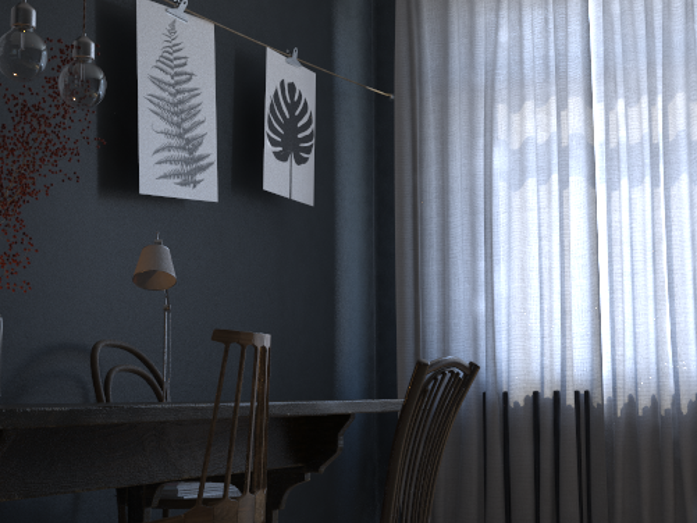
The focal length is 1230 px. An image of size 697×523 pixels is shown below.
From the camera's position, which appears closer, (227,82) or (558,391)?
(227,82)

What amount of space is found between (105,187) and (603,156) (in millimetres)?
2204

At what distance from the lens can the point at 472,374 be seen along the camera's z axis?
282cm

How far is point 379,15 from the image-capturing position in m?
5.98

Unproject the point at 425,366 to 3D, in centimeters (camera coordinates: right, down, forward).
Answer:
(16, 22, 256)

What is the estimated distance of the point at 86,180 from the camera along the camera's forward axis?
4009mm

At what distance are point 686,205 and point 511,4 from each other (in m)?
1.21

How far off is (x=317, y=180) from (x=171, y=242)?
1.15 metres

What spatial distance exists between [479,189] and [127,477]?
3.28 meters

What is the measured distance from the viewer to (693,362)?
16.3 feet

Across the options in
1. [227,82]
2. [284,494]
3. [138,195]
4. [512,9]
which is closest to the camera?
[284,494]

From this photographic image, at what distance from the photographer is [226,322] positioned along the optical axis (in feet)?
15.4

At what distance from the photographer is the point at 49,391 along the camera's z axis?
3800 millimetres

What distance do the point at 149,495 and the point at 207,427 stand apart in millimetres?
674

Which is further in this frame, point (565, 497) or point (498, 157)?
point (498, 157)

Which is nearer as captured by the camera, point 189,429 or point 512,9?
point 189,429

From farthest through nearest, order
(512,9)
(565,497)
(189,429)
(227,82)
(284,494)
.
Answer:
(512,9)
(565,497)
(227,82)
(284,494)
(189,429)

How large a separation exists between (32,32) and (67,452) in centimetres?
96

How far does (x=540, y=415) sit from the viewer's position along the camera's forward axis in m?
5.29

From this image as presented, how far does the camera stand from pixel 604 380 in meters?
5.13

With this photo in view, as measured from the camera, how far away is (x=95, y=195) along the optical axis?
13.3 feet

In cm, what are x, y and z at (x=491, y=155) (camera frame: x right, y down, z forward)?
(64, -47, 545)

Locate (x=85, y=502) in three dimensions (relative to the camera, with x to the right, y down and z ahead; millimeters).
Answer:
(-813, 749, 3921)
